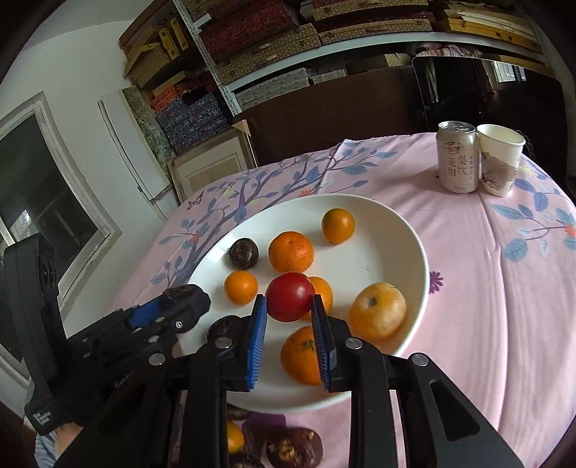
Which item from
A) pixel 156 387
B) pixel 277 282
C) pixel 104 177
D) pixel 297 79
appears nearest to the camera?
pixel 156 387

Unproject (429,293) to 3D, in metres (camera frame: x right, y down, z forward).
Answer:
(0.124, 0.043, 0.166)

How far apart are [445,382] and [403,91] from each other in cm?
106.1

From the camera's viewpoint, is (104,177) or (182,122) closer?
(104,177)

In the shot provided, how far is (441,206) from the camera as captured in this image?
23.0 centimetres

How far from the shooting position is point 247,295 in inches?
8.52

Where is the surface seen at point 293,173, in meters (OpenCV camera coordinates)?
(0.008, -0.145, 0.431)

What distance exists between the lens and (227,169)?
1.149 m

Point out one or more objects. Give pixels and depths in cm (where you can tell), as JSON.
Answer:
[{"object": "red tomato", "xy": [289, 300], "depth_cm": 11.9}, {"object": "plate", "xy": [388, 244], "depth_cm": 20.7}, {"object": "drink can", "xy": [458, 155], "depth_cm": 19.8}, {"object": "yellowish fruit", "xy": [377, 310], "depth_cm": 13.9}, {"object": "paper cup", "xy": [501, 158]}]

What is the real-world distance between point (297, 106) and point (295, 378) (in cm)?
107.6

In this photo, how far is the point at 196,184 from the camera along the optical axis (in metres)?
1.263

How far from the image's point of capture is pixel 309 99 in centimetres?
86.7

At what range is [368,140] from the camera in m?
0.438

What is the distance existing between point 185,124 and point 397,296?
1.524m

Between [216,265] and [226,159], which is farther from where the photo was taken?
[226,159]

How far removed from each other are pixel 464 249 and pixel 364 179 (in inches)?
7.85

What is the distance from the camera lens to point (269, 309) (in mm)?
123

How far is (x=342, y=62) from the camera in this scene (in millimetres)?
822
